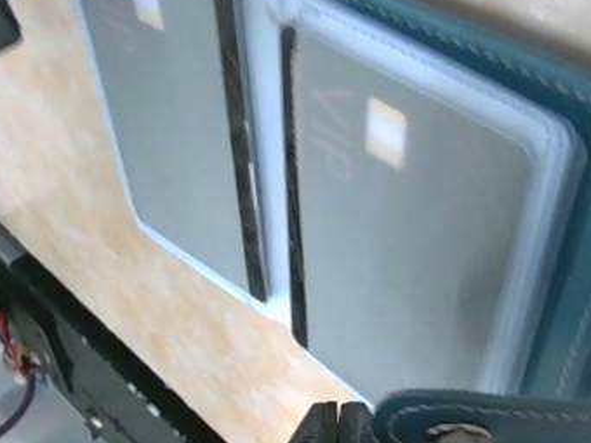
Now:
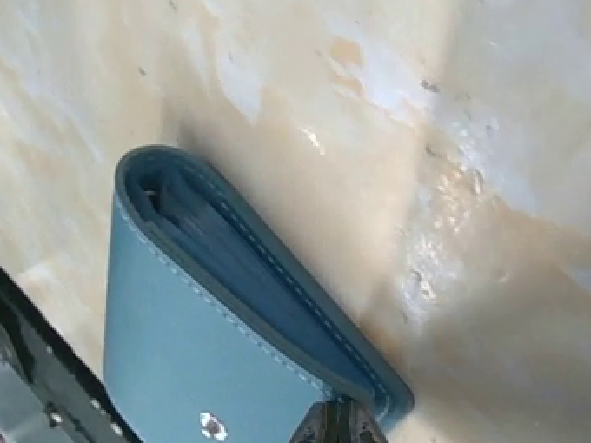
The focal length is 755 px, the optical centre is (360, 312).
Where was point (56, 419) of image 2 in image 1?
[96, 425]
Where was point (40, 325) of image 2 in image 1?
[77, 316]
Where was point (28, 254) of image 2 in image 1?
[55, 218]
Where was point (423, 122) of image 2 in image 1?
out of view
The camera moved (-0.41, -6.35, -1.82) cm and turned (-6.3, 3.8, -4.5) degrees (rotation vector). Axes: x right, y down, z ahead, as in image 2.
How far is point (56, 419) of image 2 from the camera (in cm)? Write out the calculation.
Same point in image 1: (96, 425)
Lens distortion: small
Without the rotation = (96, 425) rotated by (6.3, -3.8, 4.5) degrees = (36, 320)
Disparity in y = 320 - 419 = -99 px
Pixels from centre = 320 - 312 = 8 px
Depth = (focal length · move down - pixels from centre · move ahead) / disparity = (755 · (-6.35) - 8 · (-1.82)) / (-99) = (-4794.25 - (-14.56)) / (-99) = -4779.69 / (-99) = 48.3 cm
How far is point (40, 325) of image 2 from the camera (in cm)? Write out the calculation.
Same point in image 1: (77, 316)
Lens distortion: small
Without the rotation = (77, 316) rotated by (6.3, -3.8, 4.5) degrees = (20, 207)
Disparity in y = 207 - 325 = -118 px
Pixels from centre = 207 - 312 = -105 px
Depth = (focal length · move down - pixels from centre · move ahead) / disparity = (755 · (-6.35) - (-105) · (-1.82)) / (-118) = (-4794.25 - 191.1) / (-118) = -4985.35 / (-118) = 42.2 cm
